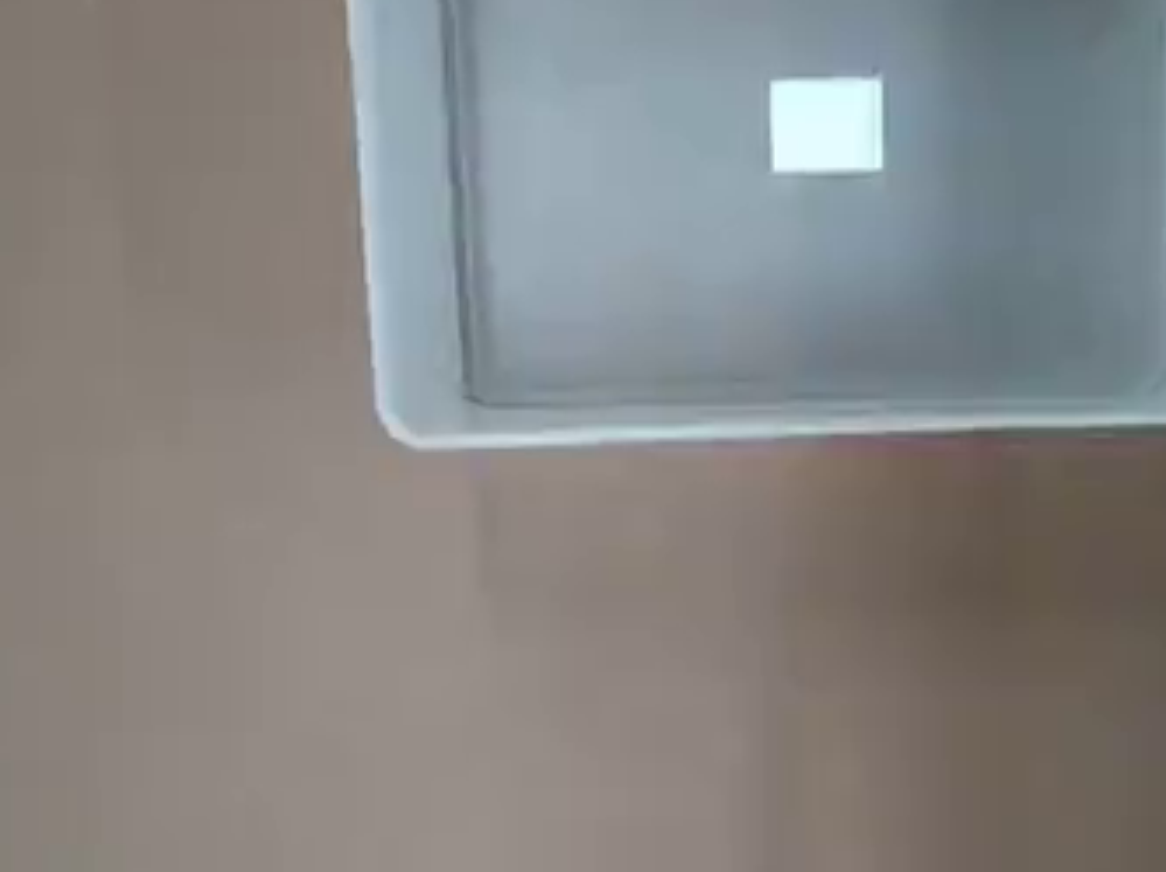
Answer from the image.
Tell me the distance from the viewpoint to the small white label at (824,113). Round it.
Maybe 55 centimetres.

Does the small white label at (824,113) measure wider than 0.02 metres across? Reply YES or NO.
YES

